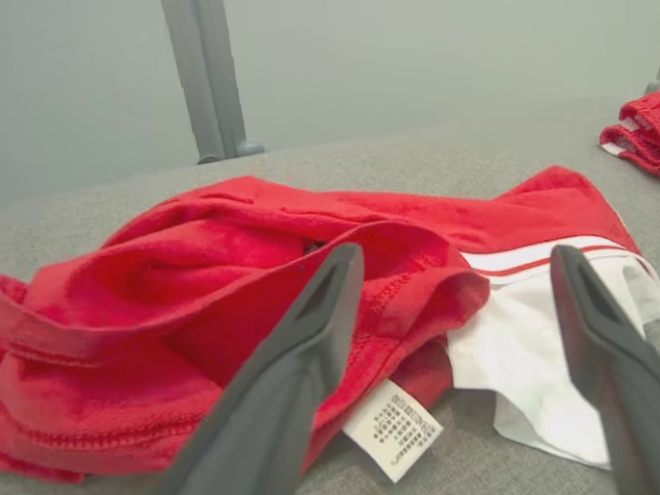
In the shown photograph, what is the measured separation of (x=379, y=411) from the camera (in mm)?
177

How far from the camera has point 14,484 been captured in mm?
191

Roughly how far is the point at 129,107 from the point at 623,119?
22.47 inches

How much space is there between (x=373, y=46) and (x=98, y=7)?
13.79 inches

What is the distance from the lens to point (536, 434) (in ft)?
0.60

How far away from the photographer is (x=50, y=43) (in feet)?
1.85

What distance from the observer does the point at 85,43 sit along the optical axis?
22.76 inches

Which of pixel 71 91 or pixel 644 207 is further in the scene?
pixel 71 91

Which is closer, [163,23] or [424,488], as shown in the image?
[424,488]

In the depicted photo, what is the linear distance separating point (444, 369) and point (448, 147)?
0.819ft

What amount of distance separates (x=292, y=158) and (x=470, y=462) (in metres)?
0.27

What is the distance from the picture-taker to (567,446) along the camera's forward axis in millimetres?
176

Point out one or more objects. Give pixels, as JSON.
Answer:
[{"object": "crumpled red-and-white cotton shirt", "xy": [142, 317]}]

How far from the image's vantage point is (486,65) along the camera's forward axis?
2.618ft

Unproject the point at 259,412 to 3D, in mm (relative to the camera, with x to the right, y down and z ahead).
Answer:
(-10, 24, 74)

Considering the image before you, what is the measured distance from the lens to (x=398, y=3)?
0.69m

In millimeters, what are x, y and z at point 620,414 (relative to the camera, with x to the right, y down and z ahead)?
(44, 26, 65)

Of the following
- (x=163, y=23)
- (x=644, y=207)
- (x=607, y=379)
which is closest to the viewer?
(x=607, y=379)
